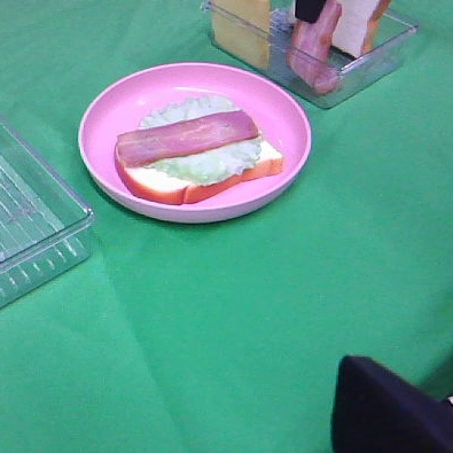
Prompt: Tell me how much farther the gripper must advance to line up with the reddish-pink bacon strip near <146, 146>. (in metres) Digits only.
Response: 0.406

